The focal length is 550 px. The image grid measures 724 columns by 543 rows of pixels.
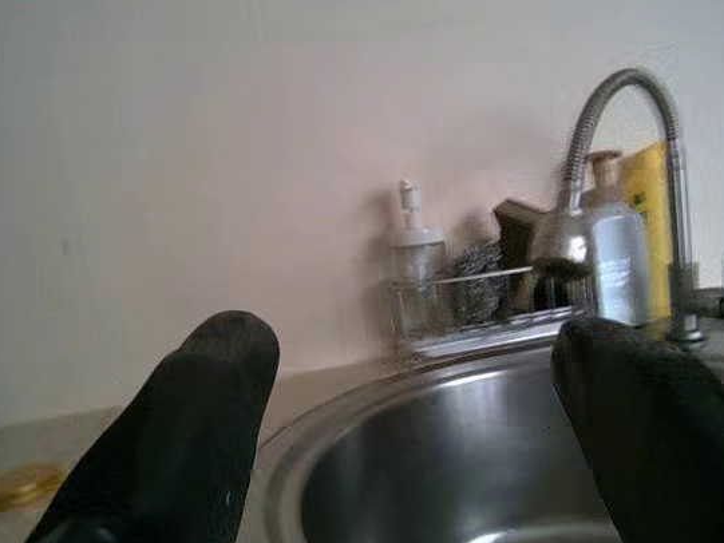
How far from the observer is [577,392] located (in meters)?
0.092

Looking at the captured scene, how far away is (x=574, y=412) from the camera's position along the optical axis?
0.308 ft

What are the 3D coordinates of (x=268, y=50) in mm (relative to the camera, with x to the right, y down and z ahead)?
(-95, -224, 554)

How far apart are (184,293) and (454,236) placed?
28.8cm

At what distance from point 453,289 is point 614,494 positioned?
18.34 inches

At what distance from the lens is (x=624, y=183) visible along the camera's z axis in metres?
0.594

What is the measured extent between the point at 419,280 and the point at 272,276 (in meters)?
0.152

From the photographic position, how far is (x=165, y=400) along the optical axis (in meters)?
0.070

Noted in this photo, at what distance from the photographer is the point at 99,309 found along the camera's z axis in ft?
1.805

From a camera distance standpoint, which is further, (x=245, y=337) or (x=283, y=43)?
(x=283, y=43)

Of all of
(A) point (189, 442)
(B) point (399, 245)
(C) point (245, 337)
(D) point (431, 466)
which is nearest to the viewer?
(A) point (189, 442)

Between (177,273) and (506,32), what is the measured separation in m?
0.431

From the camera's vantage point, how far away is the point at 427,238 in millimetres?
533

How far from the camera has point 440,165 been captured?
1.904 feet

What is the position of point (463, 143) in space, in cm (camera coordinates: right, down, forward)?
(10.9, -13.7, 58.2)

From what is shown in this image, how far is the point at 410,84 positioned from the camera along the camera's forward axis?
573mm

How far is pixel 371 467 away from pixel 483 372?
0.479ft

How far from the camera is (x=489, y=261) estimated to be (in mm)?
529

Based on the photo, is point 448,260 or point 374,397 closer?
point 374,397

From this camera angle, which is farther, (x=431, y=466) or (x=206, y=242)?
(x=206, y=242)

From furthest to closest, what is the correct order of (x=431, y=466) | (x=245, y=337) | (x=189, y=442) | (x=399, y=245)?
(x=399, y=245) → (x=431, y=466) → (x=245, y=337) → (x=189, y=442)

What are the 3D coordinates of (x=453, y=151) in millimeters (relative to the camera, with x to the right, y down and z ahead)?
(97, -128, 581)

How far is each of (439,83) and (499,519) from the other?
0.436 metres
